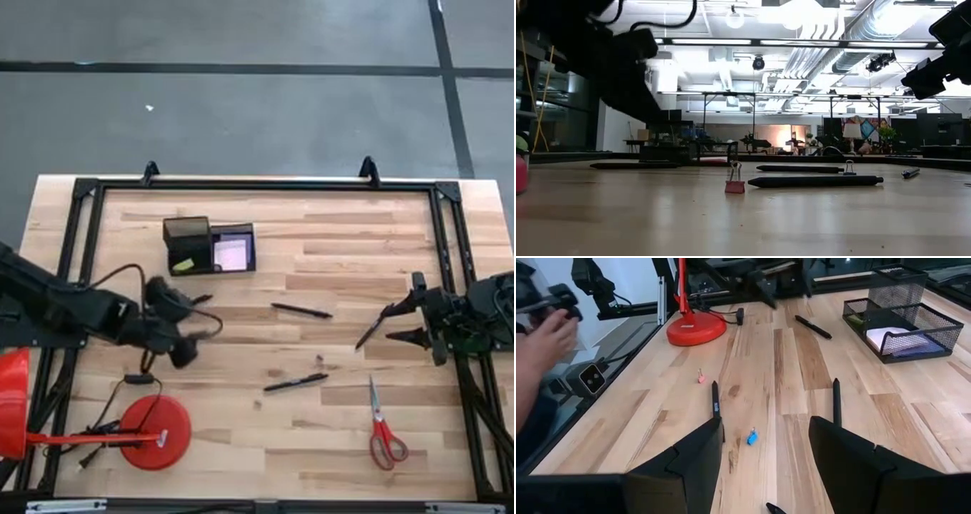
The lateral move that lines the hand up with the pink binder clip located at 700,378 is 9.9 centimetres left.
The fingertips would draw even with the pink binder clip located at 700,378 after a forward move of 30.1 centimetres.
